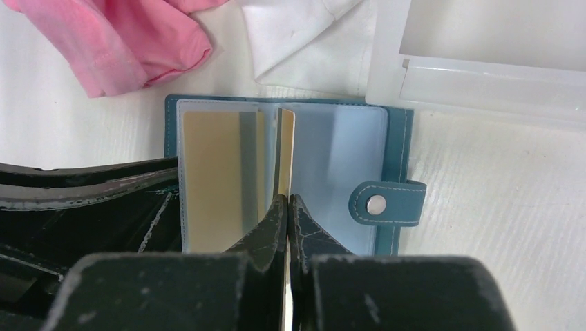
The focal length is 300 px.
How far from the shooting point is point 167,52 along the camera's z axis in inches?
7.36

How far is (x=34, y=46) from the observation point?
22.7cm

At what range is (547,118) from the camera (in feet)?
0.42

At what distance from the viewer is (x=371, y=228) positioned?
0.18 meters

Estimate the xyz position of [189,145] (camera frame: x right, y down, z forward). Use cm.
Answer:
(-4.9, -1.0, 14.5)

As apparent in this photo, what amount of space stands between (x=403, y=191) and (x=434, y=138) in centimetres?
3.9

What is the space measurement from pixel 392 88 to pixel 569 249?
0.440 ft

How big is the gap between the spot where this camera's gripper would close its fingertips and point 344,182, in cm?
4.6

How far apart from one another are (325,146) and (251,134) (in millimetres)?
44

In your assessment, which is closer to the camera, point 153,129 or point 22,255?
point 22,255

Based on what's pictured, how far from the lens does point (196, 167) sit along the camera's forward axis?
0.15 metres

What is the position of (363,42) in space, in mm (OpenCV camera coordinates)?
(39, -68, 162)

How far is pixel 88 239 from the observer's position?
12.5 cm

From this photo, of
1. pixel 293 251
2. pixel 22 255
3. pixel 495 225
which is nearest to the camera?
pixel 293 251

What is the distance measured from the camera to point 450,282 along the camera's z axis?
0.03 m

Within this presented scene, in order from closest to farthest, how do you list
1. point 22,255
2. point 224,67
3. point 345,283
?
point 345,283 < point 22,255 < point 224,67

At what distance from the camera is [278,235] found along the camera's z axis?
9.2 centimetres

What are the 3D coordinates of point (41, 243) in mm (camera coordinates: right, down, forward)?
(-94, 29, 111)

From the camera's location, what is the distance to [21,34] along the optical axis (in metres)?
0.23

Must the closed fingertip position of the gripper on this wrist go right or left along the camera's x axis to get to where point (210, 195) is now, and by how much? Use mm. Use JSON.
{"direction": "left", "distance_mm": 41}

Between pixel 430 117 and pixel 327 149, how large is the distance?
60 mm

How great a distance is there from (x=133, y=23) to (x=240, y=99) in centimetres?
8.1

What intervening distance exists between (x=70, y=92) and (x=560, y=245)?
33.4cm

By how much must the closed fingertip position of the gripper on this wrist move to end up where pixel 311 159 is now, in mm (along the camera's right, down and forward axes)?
(13, -21, 30)

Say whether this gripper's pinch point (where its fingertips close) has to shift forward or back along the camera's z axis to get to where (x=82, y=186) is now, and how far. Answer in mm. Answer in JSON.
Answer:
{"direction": "back", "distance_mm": 23}

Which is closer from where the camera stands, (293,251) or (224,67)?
(293,251)
